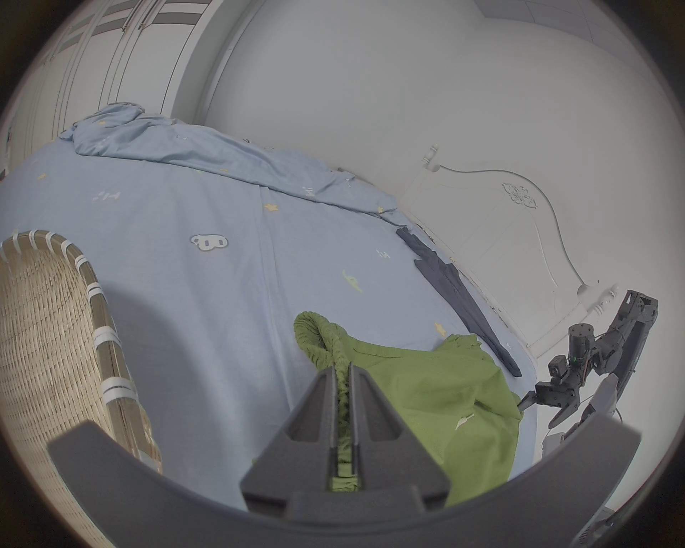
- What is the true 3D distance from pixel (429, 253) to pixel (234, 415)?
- 28.6 in
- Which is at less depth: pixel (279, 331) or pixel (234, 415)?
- Pixel (234, 415)
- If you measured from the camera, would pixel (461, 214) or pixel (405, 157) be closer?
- Pixel (461, 214)
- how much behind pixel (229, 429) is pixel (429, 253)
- 22.5 in
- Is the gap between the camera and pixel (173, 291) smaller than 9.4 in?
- Yes
